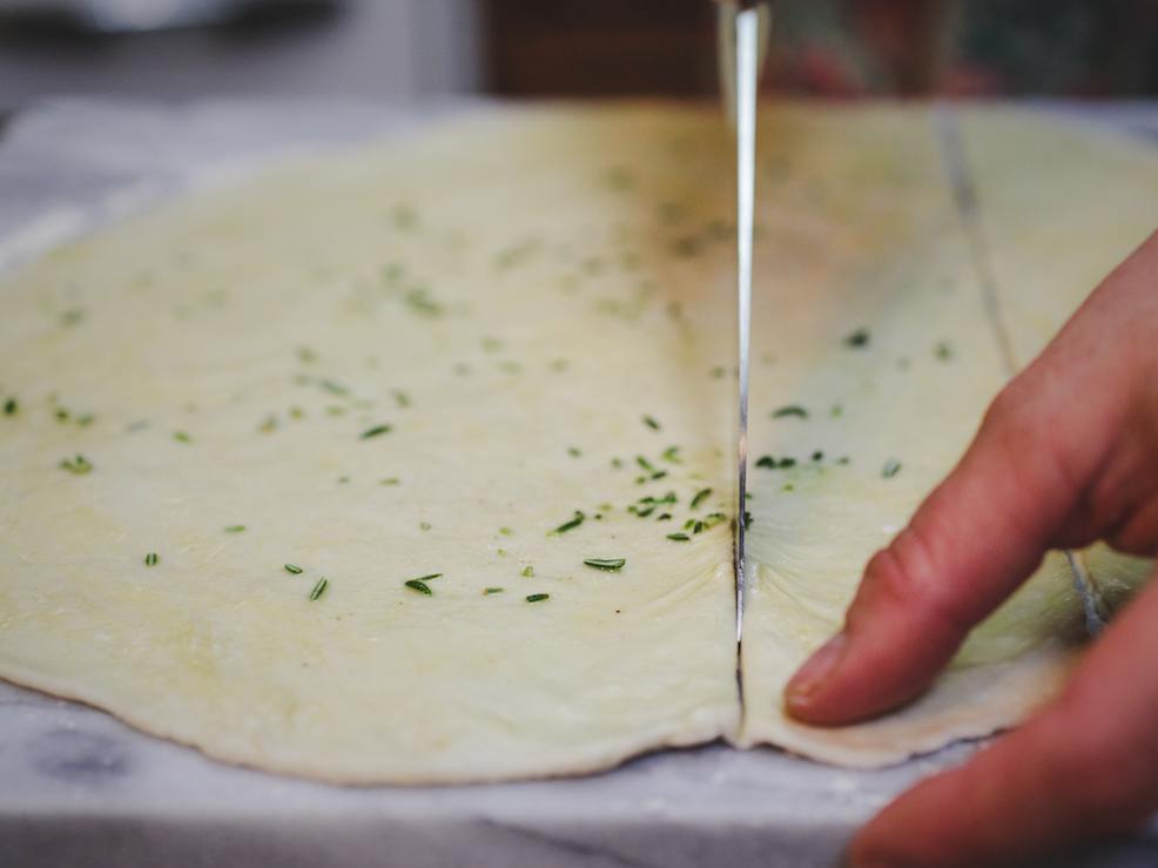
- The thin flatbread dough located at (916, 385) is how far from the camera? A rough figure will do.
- Looks like 0.35 metres.
